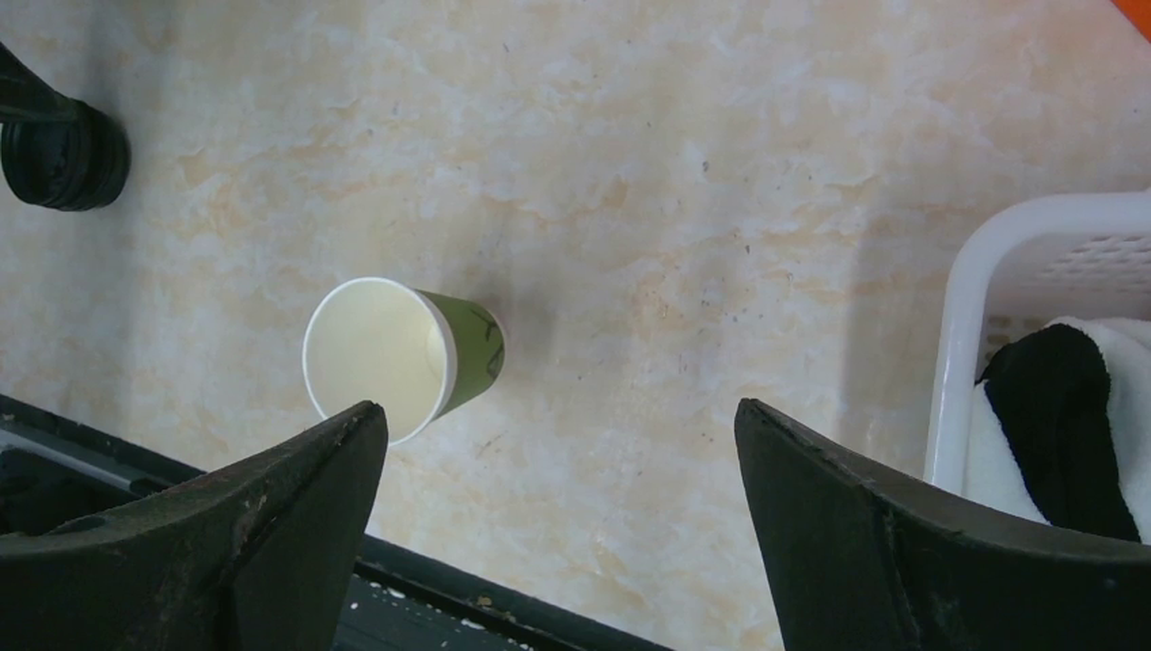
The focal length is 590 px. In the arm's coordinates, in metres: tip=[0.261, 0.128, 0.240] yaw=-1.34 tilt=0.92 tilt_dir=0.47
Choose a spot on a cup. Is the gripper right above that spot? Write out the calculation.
Cup: pixel (401, 342)
Going straight down, the gripper lands at: (672, 367)
Gap right in the picture ≈ -0.171 m
Gap up in the picture ≈ 0.015 m
Picture right, in the arm's axes = (cos(yaw), sin(yaw)) = (cos(-1.34), sin(-1.34)) = (0.229, -0.973)
Picture up, in the arm's axes = (-sin(yaw), cos(yaw)) = (0.973, 0.229)
Move = gap right × picture right + gap up × picture up = -0.171 × (0.229, -0.973) + 0.015 × (0.973, 0.229) = (-0.025, 0.170) m
Target = tip + move = (0.261, 0.128) + (-0.025, 0.170) = (0.236, 0.298) m
Distance to move = √((-0.025)² + 0.170²) = 0.172 m
Lined up (within 0.02 m)? 0.172 ≥ 0.02, so no
